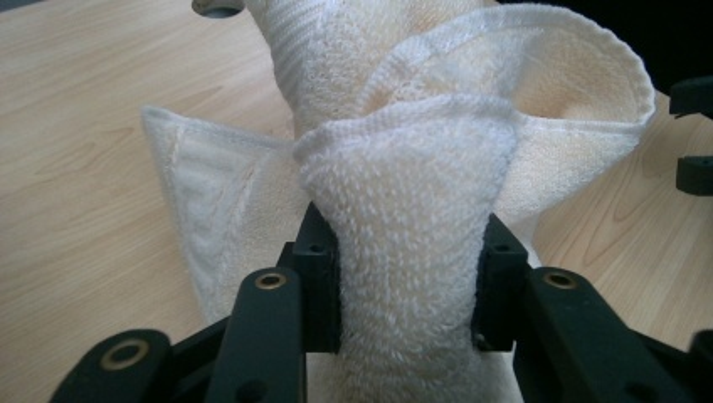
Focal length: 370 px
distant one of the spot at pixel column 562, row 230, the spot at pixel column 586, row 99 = The spot at pixel column 562, row 230
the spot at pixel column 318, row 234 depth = 8.3 centimetres
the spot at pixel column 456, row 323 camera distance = 7.6 centimetres
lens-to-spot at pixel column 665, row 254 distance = 24.0 centimetres
